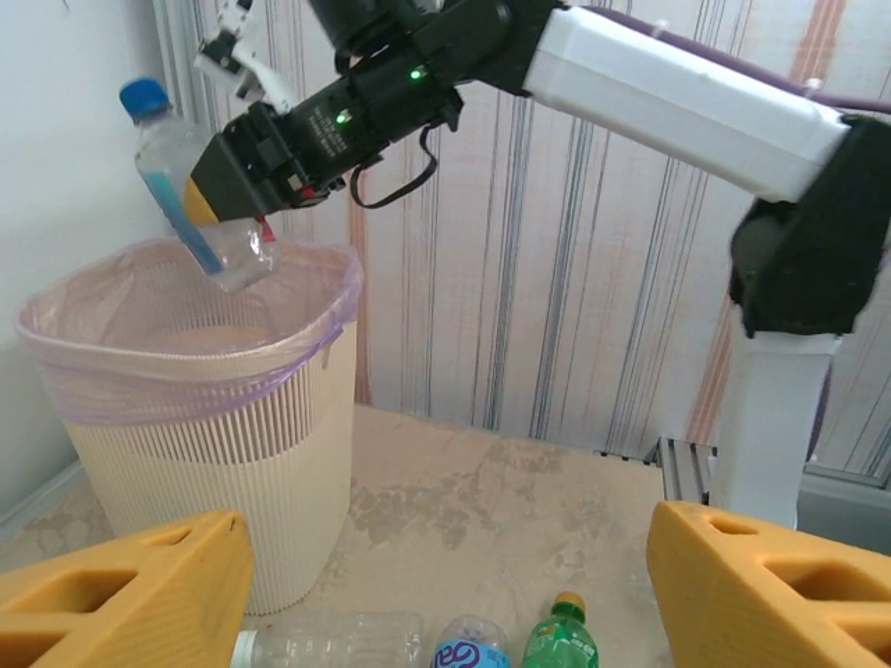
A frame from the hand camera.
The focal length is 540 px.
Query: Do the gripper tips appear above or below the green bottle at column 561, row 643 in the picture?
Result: above
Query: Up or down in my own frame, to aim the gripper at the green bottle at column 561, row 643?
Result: down
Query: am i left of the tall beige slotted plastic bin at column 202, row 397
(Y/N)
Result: N
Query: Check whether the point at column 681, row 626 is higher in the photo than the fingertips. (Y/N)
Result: N
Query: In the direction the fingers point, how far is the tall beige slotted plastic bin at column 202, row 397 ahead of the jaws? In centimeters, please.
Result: 25.1
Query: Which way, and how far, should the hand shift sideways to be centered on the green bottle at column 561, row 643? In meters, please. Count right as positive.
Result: +0.099
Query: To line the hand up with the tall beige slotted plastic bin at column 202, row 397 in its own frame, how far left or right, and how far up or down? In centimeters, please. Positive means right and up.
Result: [-17.0, -13.7]
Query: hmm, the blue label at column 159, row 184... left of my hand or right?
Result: left
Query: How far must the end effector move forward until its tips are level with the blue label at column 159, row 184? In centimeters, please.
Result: 32.3
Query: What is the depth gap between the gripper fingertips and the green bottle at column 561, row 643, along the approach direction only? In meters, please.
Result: 0.220
